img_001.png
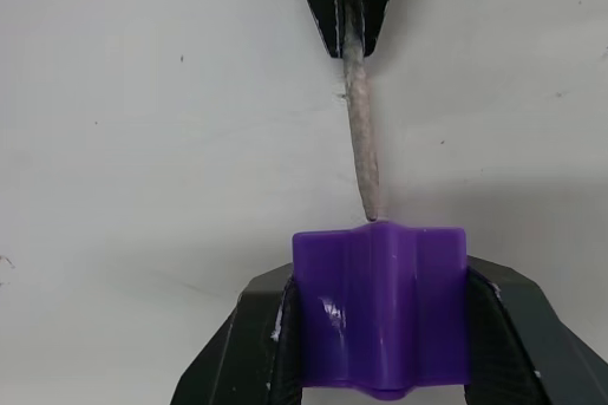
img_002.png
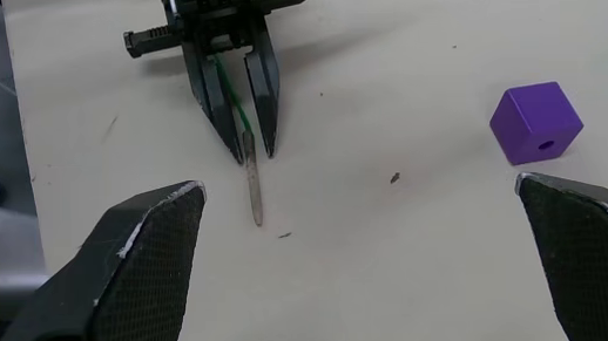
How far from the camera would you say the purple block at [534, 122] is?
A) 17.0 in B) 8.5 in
B
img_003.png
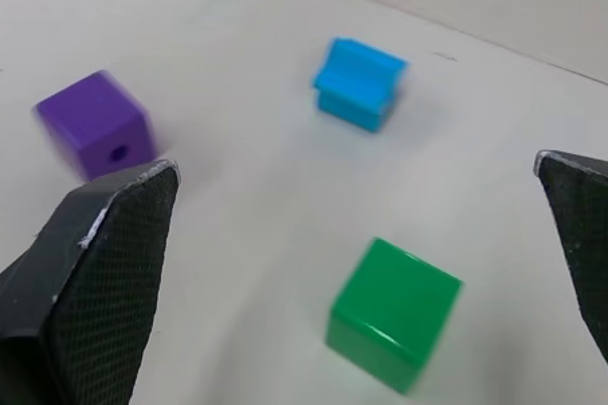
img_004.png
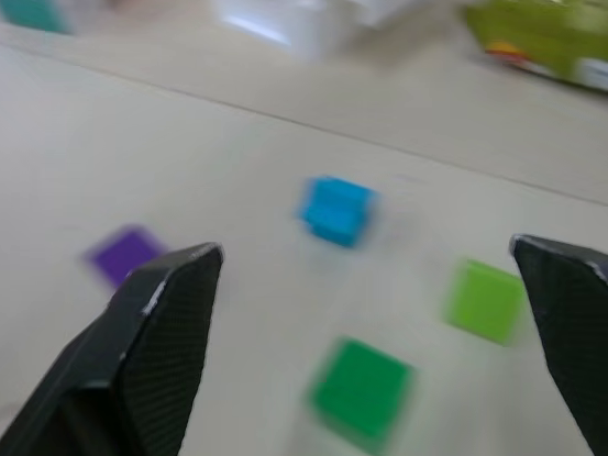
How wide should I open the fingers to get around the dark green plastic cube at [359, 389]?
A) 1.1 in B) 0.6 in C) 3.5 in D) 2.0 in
A
